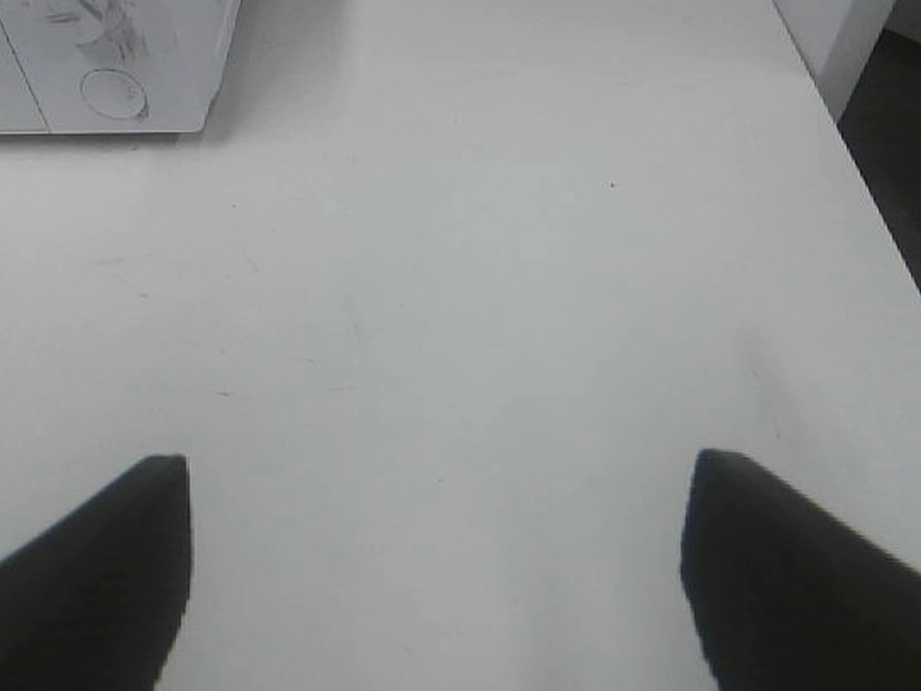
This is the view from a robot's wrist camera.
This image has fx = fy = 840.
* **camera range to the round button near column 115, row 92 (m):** 0.491
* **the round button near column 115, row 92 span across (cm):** 3.7
